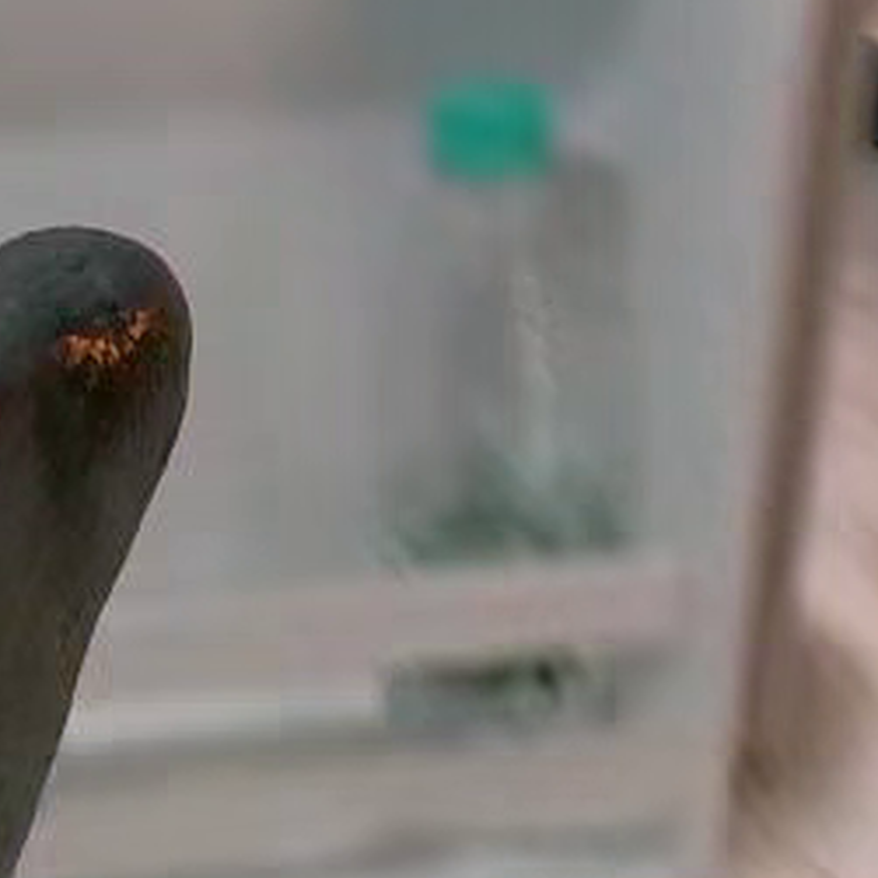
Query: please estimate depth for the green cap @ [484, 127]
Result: 12.9 inches
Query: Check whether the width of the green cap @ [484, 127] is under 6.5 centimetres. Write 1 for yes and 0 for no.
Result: 1
